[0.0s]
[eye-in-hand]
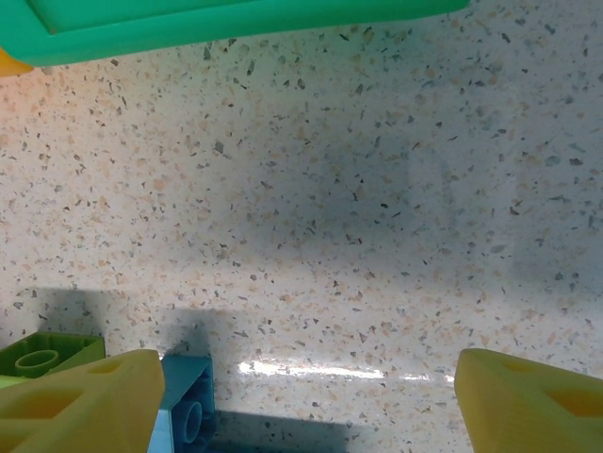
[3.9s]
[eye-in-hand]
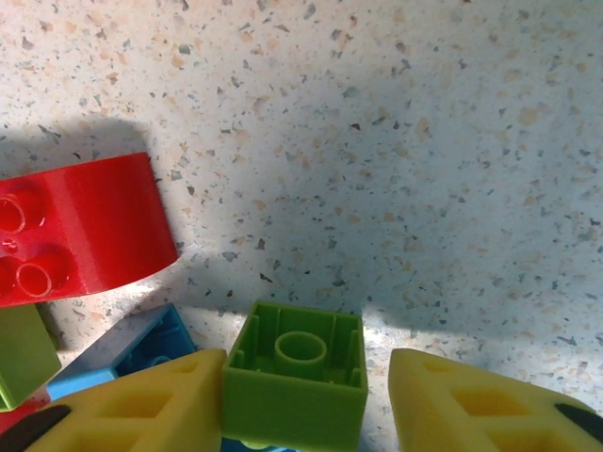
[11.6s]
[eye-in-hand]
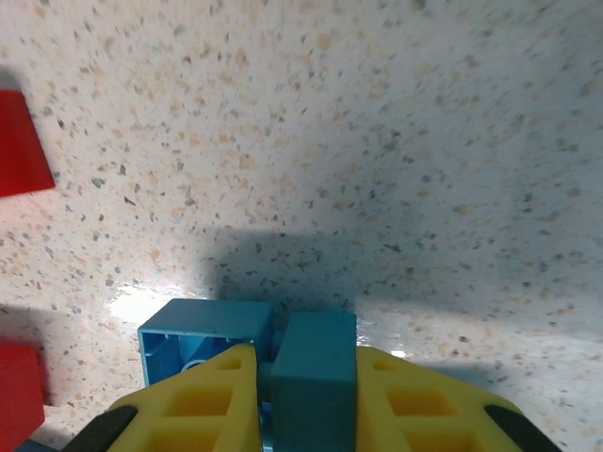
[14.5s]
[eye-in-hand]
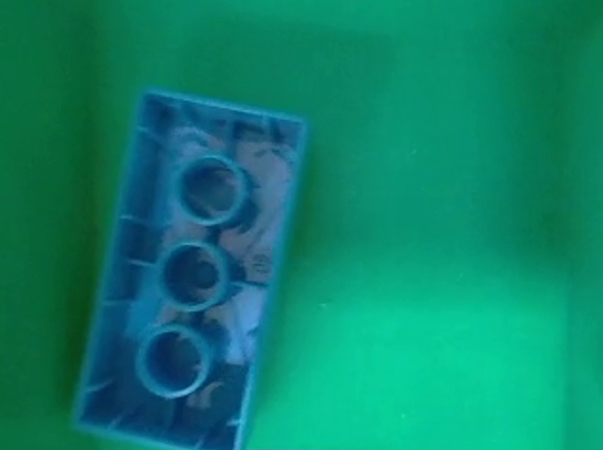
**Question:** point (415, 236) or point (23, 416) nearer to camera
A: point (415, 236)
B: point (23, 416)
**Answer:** B

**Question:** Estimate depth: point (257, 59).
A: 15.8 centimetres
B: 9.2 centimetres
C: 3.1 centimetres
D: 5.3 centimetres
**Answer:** A

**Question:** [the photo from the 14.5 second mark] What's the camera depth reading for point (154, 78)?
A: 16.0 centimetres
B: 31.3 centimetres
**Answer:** A

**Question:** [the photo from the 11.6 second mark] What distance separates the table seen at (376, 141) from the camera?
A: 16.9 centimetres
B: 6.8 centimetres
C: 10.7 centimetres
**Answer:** C

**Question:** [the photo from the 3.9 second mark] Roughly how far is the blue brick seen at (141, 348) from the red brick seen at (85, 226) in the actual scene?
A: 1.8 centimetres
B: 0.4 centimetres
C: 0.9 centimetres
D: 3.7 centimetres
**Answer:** D

